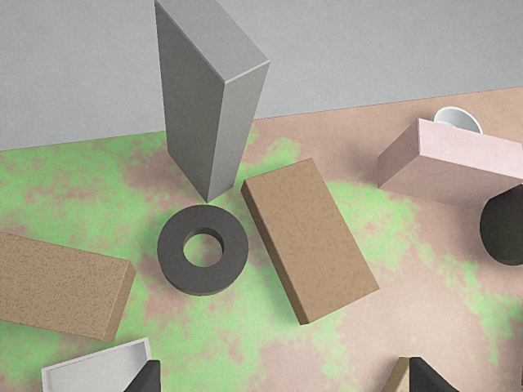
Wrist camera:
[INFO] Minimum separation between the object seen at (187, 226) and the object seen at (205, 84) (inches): 0.3 inches
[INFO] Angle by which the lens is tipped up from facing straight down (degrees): 25°
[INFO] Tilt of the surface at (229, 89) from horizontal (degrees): 90°
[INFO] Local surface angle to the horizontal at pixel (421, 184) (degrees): 90°
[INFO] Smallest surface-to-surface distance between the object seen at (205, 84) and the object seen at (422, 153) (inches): 5.6 inches
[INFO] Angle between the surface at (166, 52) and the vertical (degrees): 0°
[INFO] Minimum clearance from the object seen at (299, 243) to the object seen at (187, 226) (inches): 0.6 inches
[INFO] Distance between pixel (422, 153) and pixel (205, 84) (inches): 7.5 inches
